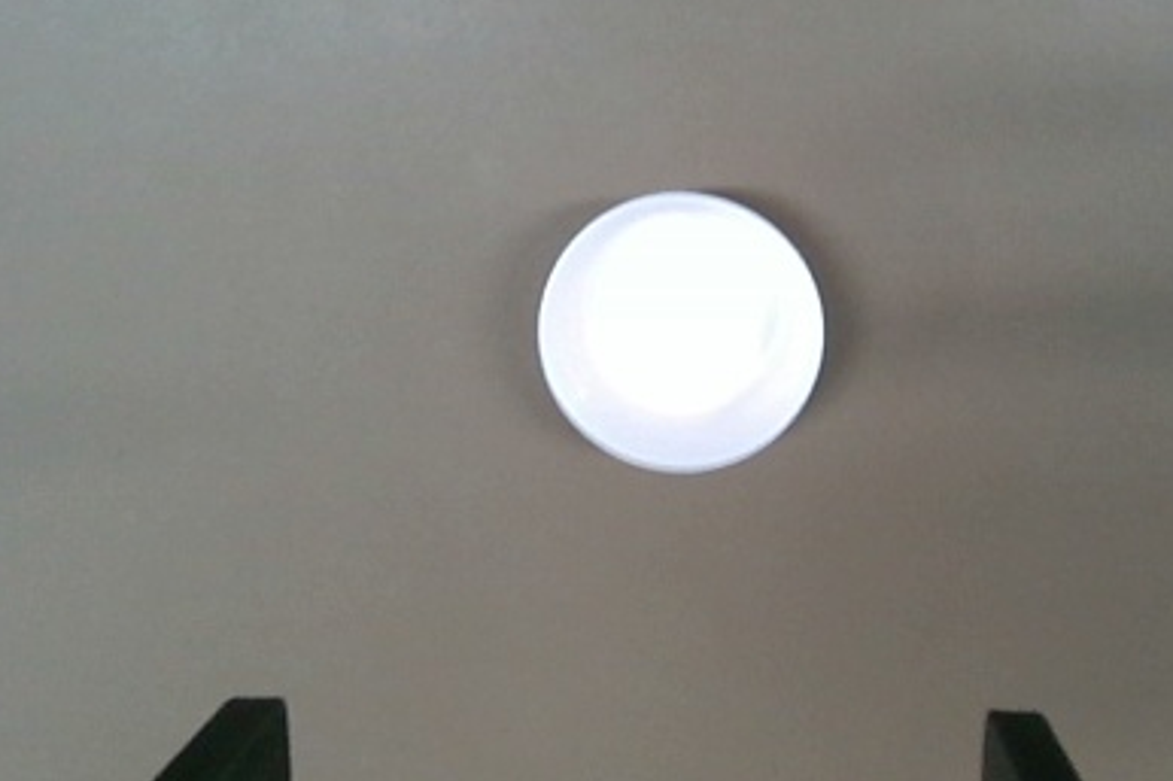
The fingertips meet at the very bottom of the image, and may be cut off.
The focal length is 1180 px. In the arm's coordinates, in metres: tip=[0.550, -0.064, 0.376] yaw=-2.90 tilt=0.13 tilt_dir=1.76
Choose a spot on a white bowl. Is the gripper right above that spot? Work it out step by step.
White bowl: pixel (679, 305)
Where the gripper would land: (694, 289)
Offset right in the picture ≈ -0.007 m
Offset up in the picture ≈ -0.008 m
Picture right, in the arm's axes = (cos(yaw), sin(yaw)) = (cos(-2.90), sin(-2.90)) = (-0.971, -0.239)
Picture up, in the arm's axes = (-sin(yaw), cos(yaw)) = (0.239, -0.971)
Move = offset right × picture right + offset up × picture up = -0.007 × (-0.971, -0.239) + (-0.008) × (0.239, -0.971) = (0.005, 0.009) m
Target = tip + move = (0.550, -0.064) + (0.005, 0.009) = (0.555, -0.055) m
Distance to move = √(0.005² + 0.009²) = 0.010 m
Lined up (within 0.02 m)? 0.010 < 0.02, so yes
